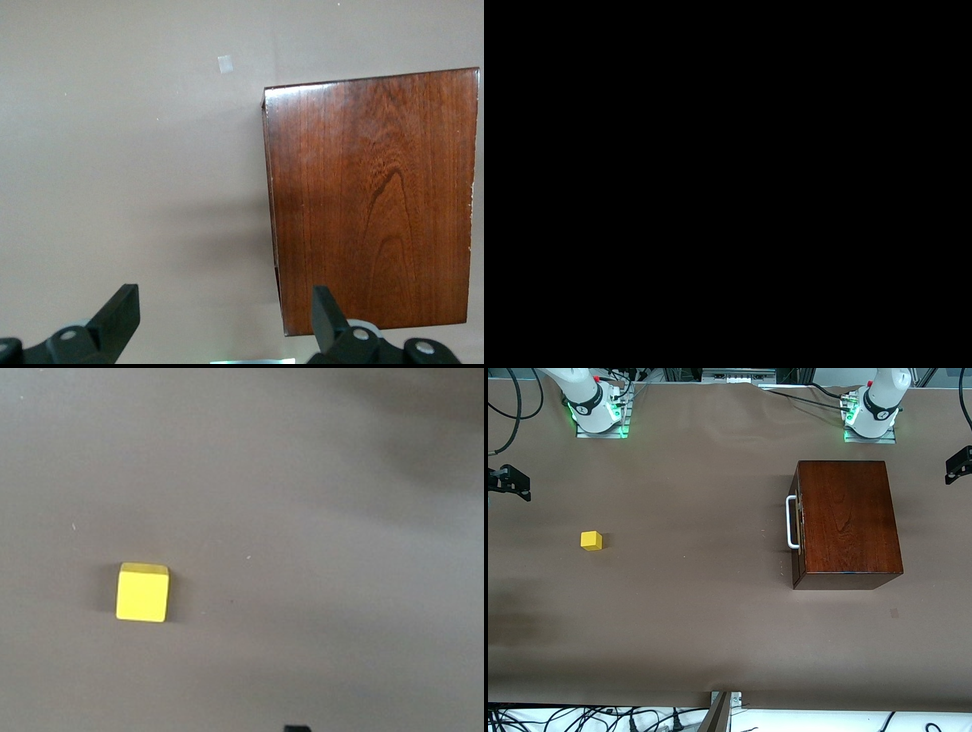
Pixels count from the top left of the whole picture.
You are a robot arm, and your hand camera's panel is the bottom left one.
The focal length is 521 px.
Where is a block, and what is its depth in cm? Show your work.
Location: (141, 594)
Edges: (118, 590), (168, 594)
Apparent size = √((168 - 118)² + (594 - 590)²) = 50 px
Real size ≈ 5.1 cm
Distance from the camera = focal length · real size / apparent size = 521 · 5.1 / 50 = 53.1 cm
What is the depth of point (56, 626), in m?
0.575
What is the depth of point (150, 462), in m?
0.545
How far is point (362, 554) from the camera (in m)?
0.561
